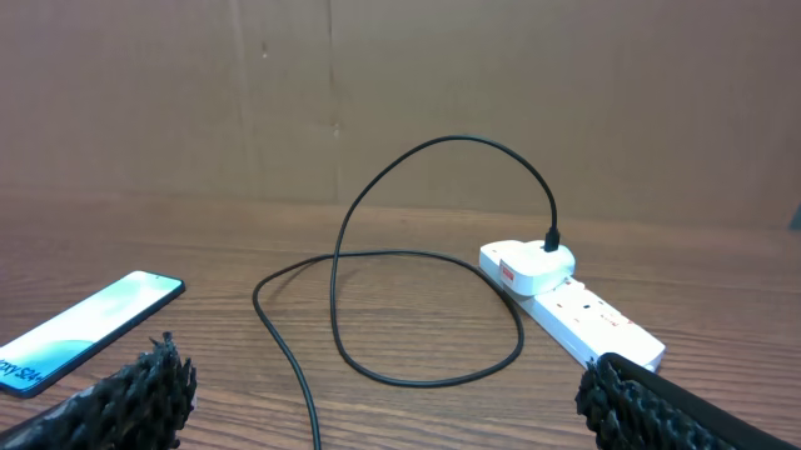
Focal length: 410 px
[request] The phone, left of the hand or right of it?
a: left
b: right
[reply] a
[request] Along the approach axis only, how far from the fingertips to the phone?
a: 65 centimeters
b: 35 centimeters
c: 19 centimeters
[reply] c
